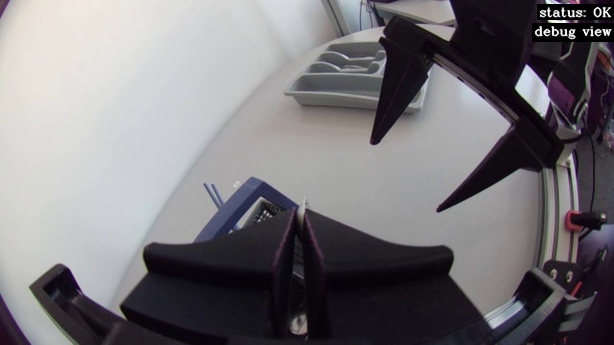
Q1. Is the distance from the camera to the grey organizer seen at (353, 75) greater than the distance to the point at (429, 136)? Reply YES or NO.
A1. YES

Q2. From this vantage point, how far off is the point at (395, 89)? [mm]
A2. 136 mm

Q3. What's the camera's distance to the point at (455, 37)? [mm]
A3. 95 mm

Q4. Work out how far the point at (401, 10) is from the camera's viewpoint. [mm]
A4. 813 mm

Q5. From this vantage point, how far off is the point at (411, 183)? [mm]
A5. 316 mm

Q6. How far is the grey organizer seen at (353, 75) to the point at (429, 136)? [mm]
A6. 242 mm

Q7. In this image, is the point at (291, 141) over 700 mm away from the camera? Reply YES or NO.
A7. NO

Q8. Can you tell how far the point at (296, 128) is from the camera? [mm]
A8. 543 mm

